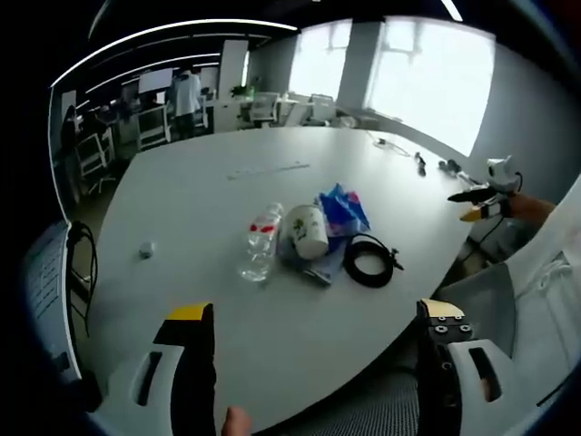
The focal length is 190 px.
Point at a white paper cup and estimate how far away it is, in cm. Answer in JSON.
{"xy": [305, 220], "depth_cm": 33.2}
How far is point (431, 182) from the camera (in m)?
0.837
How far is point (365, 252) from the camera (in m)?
0.391
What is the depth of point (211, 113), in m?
2.367
